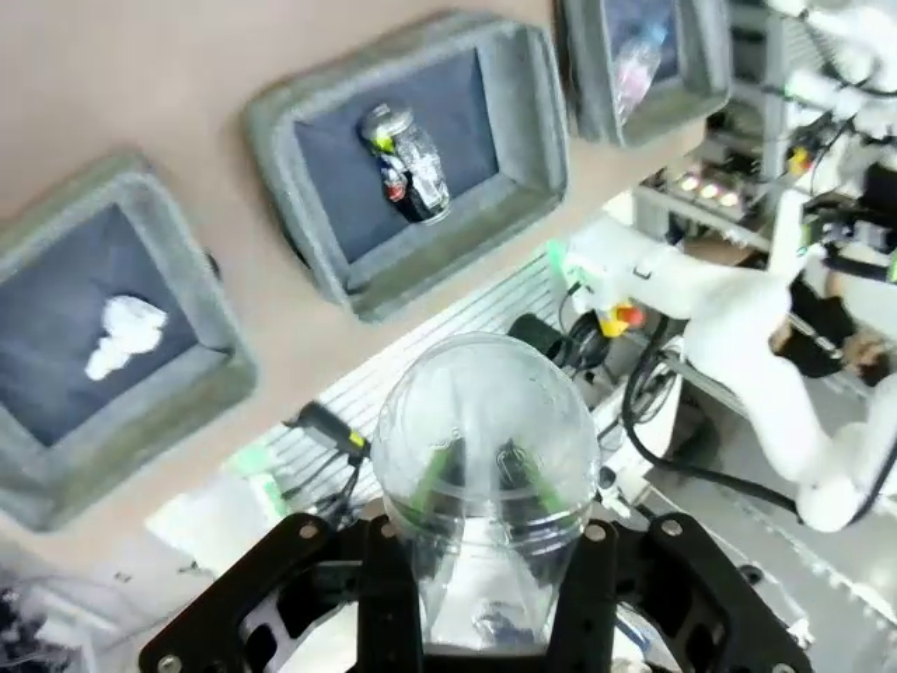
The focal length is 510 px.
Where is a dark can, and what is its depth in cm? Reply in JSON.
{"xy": [402, 147], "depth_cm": 43.3}
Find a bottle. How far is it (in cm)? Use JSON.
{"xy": [639, 56], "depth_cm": 54.4}
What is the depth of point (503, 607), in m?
0.094
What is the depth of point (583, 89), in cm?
53.6
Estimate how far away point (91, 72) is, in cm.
27.0
